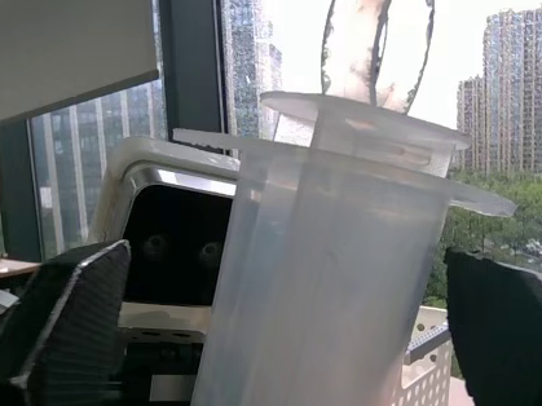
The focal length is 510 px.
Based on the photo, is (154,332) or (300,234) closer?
(300,234)

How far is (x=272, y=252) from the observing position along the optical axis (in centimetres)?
8.7

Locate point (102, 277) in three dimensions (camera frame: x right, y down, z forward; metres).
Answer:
(-0.029, 0.013, 0.086)

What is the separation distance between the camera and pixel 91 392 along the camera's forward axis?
0.240ft

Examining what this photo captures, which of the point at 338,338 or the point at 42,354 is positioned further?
the point at 338,338

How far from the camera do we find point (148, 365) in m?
0.132

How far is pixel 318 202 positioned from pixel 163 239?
69 mm

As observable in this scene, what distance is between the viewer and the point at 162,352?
5.38 inches

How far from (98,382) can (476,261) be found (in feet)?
0.232

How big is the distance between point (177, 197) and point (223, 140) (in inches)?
1.91

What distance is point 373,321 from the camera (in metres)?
0.087

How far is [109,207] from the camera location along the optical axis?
0.140 meters

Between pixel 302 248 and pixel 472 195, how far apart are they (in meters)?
0.034

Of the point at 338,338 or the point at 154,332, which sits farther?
the point at 154,332

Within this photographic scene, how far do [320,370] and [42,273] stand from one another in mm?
49

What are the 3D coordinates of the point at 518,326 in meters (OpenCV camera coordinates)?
(0.038, 0.019, 0.080)

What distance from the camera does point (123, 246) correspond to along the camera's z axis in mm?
102

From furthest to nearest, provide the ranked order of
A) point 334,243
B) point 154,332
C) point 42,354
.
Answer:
1. point 154,332
2. point 334,243
3. point 42,354

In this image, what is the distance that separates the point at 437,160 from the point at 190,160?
7.4 cm

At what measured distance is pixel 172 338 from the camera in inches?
5.71

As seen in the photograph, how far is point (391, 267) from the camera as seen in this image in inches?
3.33

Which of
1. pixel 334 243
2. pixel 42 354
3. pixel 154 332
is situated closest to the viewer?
pixel 42 354

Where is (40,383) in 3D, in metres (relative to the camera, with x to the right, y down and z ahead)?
(-0.028, 0.022, 0.059)
